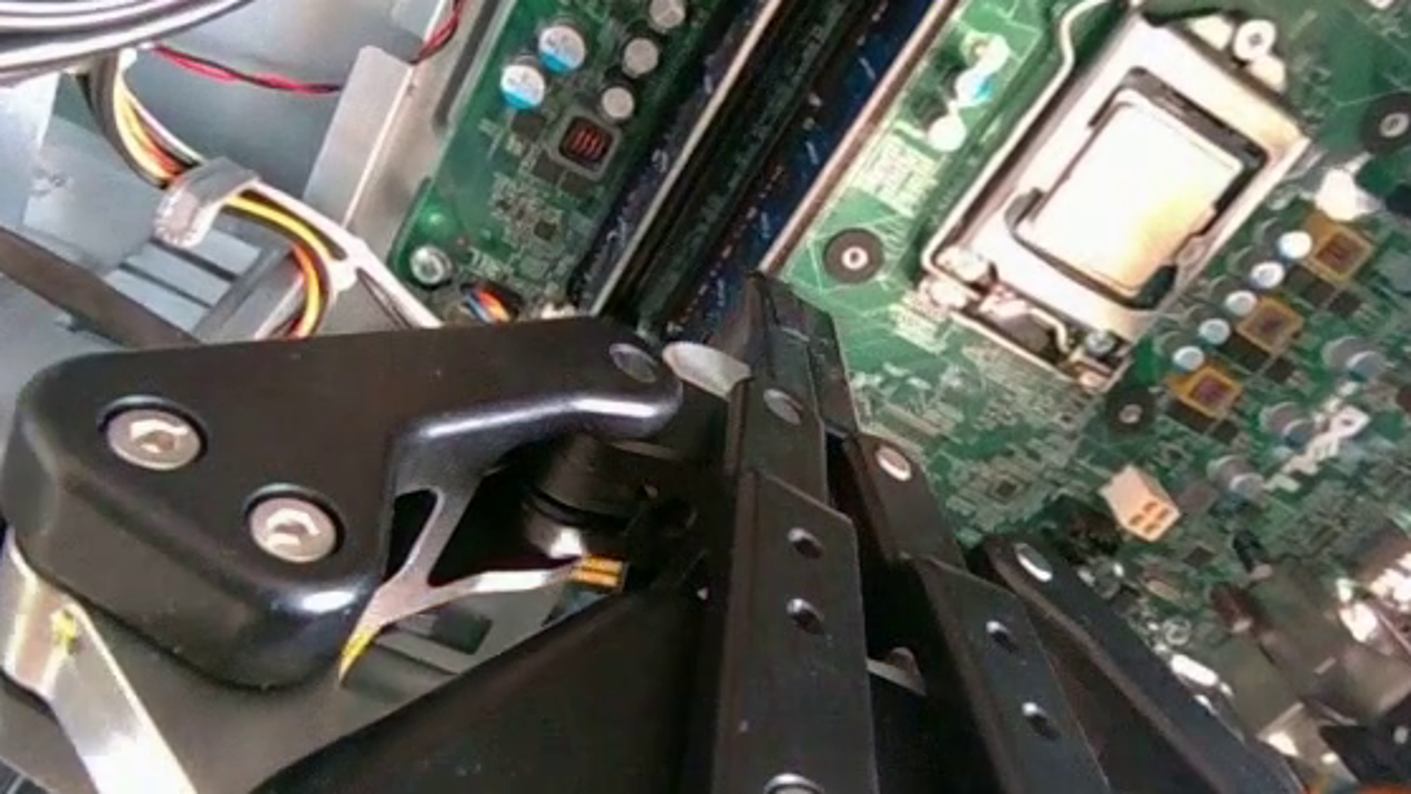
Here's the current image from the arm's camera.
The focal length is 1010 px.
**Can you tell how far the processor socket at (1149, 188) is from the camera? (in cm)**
19.2

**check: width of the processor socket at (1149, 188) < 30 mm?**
no

